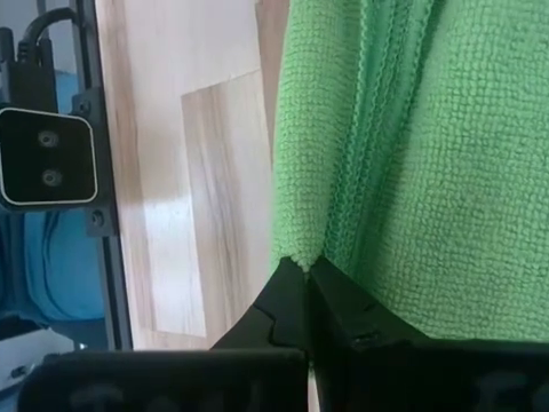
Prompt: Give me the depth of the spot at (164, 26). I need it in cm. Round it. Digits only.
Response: 17

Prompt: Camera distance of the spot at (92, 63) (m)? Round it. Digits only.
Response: 0.20

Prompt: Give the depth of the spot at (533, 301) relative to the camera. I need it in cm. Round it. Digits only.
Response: 10

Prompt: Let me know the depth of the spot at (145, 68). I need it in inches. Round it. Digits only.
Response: 7

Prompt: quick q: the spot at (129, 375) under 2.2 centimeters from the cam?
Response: no

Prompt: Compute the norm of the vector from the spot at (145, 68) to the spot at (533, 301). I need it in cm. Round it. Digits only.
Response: 18

